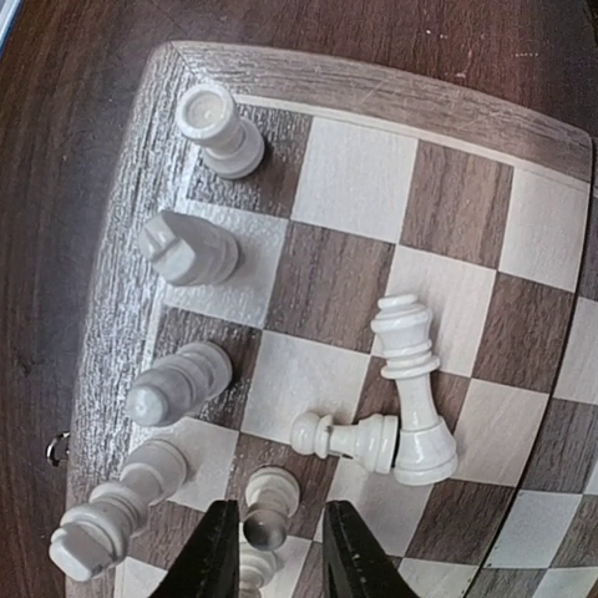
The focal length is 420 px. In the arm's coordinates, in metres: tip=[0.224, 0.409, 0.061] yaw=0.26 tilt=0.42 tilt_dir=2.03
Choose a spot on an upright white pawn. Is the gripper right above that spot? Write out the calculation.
Upright white pawn: at (270, 505)
Going straight down, the gripper lands at: (280, 522)
Error right in the picture ≈ -0.003 m
Error up in the picture ≈ 0.001 m
Picture right, in the arm's axes = (cos(yaw), sin(yaw)) = (cos(0.26), sin(0.26)) = (0.966, 0.257)
Picture up, in the arm's axes = (-sin(yaw), cos(yaw)) = (-0.257, 0.966)
Move = error right × picture right + error up × picture up = -0.003 × (0.966, 0.257) + 0.001 × (-0.257, 0.966) = (-0.003, 0.000) m
Target = tip + move = (0.224, 0.409) + (-0.003, 0.000) = (0.221, 0.409) m
Length of the move = √((-0.003)² + 0.000²) = 0.003 m
Lined up (within 0.02 m)? 0.003 < 0.02, so yes
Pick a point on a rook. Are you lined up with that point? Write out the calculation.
Rook: at (219, 131)
Going straight down, the gripper lands at: (280, 522)
Error right in the picture ≈ -0.011 m
Error up in the picture ≈ 0.089 m
Picture right, in the arm's axes = (cos(yaw), sin(yaw)) = (cos(0.26), sin(0.26)) = (0.966, 0.257)
Picture up, in the arm's axes = (-sin(yaw), cos(yaw)) = (-0.257, 0.966)
Move = error right × picture right + error up × picture up = -0.011 × (0.966, 0.257) + 0.089 × (-0.257, 0.966) = (-0.033, 0.083) m
Target = tip + move = (0.224, 0.409) + (-0.033, 0.083) = (0.191, 0.492) m
Length of the move = √((-0.033)² + 0.083²) = 0.089 m
Lined up (within 0.02 m)? 0.089 ≥ 0.02, so no
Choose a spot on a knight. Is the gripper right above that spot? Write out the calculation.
Knight: at (191, 247)
Going straight down, the gripper lands at: (280, 522)
Error right in the picture ≈ -0.015 m
Error up in the picture ≈ 0.064 m
Picture right, in the arm's axes = (cos(yaw), sin(yaw)) = (cos(0.26), sin(0.26)) = (0.966, 0.257)
Picture up, in the arm's axes = (-sin(yaw), cos(yaw)) = (-0.257, 0.966)
Move = error right × picture right + error up × picture up = -0.015 × (0.966, 0.257) + 0.064 × (-0.257, 0.966) = (-0.031, 0.058) m
Target = tip + move = (0.224, 0.409) + (-0.031, 0.058) = (0.193, 0.467) m
Length of the move = √((-0.031)² + 0.058²) = 0.066 m
Lined up (within 0.02 m)? 0.066 ≥ 0.02, so no
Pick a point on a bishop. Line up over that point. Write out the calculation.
Bishop: at (178, 383)
Going straight down, the gripper lands at: (280, 522)
Error right in the picture ≈ -0.019 m
Error up in the picture ≈ 0.037 m
Picture right, in the arm's axes = (cos(yaw), sin(yaw)) = (cos(0.26), sin(0.26)) = (0.966, 0.257)
Picture up, in the arm's axes = (-sin(yaw), cos(yaw)) = (-0.257, 0.966)
Move = error right × picture right + error up × picture up = -0.019 × (0.966, 0.257) + 0.037 × (-0.257, 0.966) = (-0.028, 0.031) m
Target = tip + move = (0.224, 0.409) + (-0.028, 0.031) = (0.196, 0.440) m
Length of the move = √((-0.028)² + 0.031²) = 0.042 m
Lined up before the move (within 0.02 m)? 0.042 ≥ 0.02, so no
